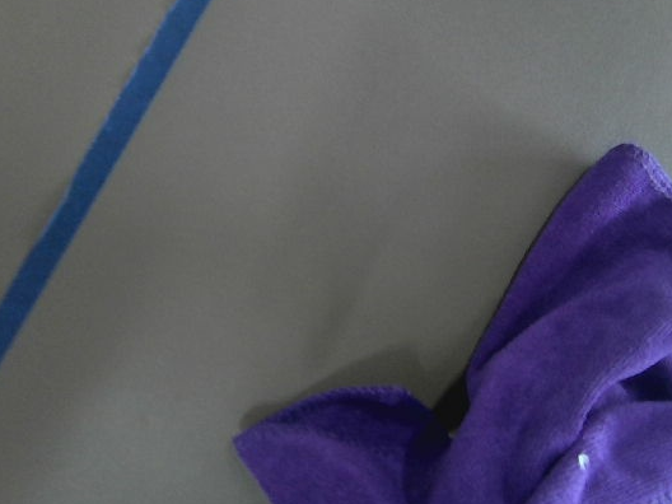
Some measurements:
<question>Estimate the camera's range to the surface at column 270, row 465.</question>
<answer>The distance from the camera to the surface at column 270, row 465 is 211 millimeters.</answer>
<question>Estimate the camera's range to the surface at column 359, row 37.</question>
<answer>The distance from the camera to the surface at column 359, row 37 is 205 millimeters.</answer>
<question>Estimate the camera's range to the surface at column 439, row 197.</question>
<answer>The distance from the camera to the surface at column 439, row 197 is 216 millimeters.</answer>
